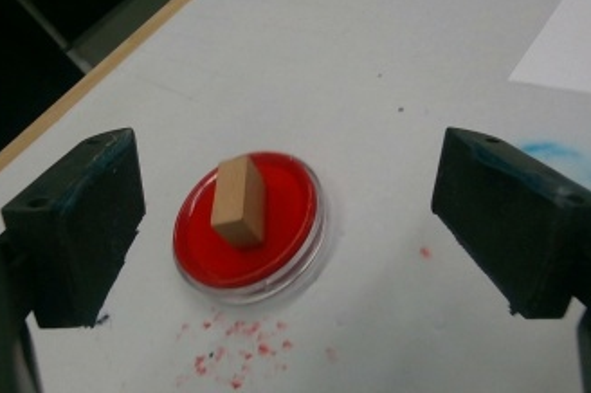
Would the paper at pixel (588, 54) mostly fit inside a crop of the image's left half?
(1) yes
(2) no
2
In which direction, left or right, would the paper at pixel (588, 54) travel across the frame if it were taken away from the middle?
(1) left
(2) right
2
